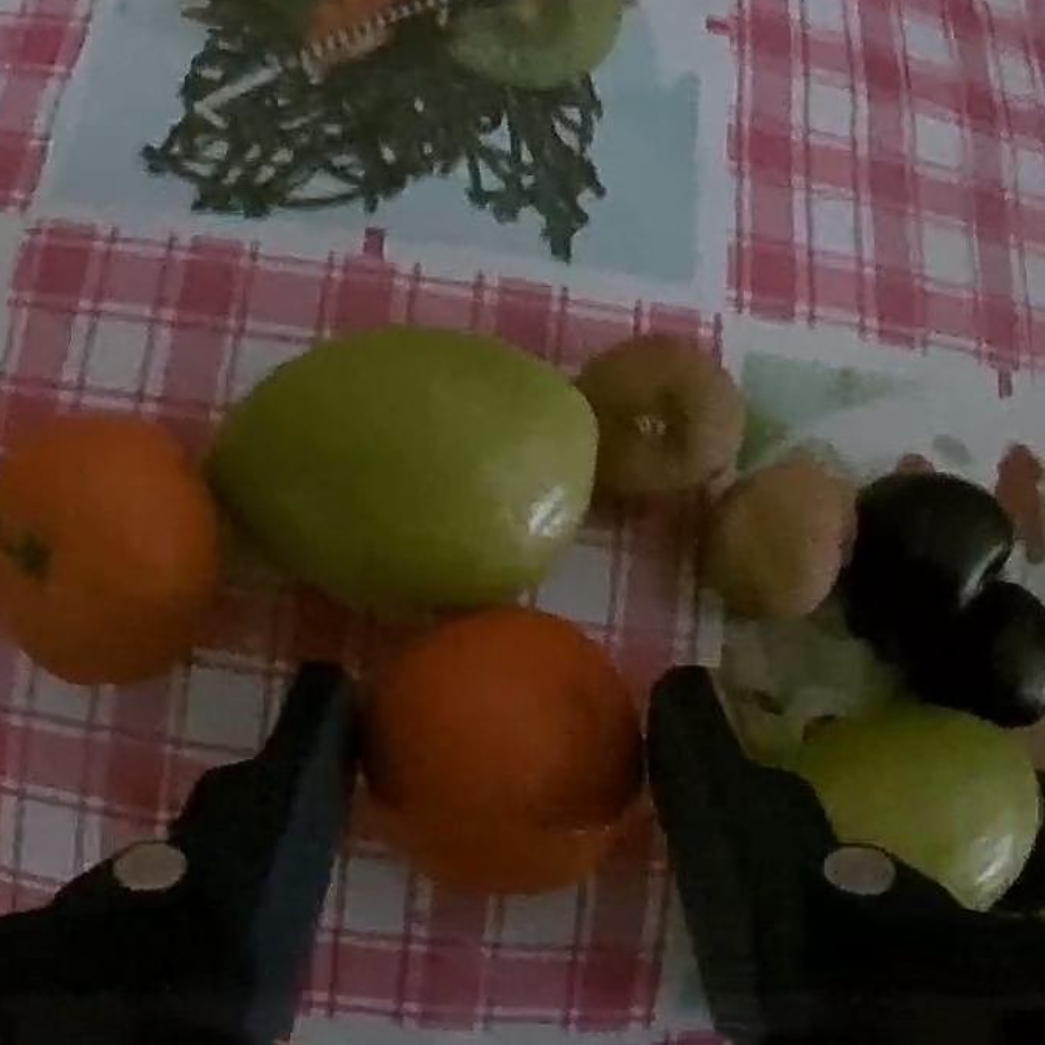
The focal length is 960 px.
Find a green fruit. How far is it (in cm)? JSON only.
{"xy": [412, 468], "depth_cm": 11.7}
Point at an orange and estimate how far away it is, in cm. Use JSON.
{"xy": [101, 524], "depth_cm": 11.1}
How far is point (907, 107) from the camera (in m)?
0.177
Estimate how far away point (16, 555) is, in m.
0.110
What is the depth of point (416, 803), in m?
0.112
